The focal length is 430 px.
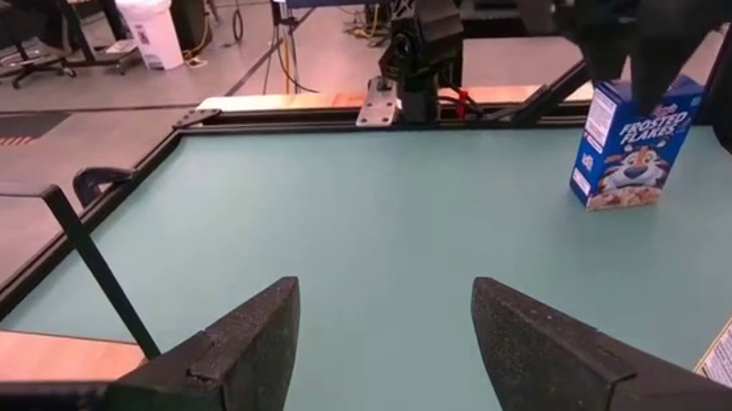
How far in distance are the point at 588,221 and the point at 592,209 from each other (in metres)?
0.021

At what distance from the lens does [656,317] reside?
0.327 m

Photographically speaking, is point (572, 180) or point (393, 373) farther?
point (572, 180)

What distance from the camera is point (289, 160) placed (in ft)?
1.862

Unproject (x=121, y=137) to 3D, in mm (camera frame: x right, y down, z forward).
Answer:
(-1627, -454, 2761)

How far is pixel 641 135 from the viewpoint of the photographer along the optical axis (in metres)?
0.388

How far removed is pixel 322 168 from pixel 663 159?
0.359 metres

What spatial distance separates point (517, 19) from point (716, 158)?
0.505 m

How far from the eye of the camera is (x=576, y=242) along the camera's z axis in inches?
15.75

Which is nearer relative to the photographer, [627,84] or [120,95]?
[627,84]

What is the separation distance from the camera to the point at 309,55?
367.7 cm

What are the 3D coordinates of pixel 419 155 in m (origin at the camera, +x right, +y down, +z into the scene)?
(0.067, -0.063, 0.546)

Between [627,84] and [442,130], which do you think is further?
[442,130]

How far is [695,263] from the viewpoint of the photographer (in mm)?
368

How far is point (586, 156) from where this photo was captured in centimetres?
42.4

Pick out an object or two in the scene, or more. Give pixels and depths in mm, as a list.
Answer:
- blue cereal box (628, 146): 394 mm

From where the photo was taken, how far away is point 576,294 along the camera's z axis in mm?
350

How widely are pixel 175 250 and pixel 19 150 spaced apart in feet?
10.319
